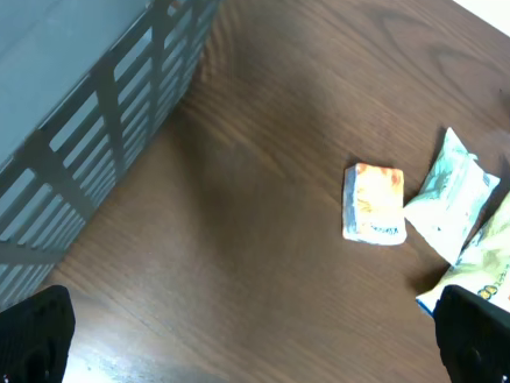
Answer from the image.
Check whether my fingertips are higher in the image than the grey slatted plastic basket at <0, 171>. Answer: No.
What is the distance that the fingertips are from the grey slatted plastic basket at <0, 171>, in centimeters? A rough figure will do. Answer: About 7 centimeters.
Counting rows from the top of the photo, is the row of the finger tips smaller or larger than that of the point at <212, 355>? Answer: Smaller.
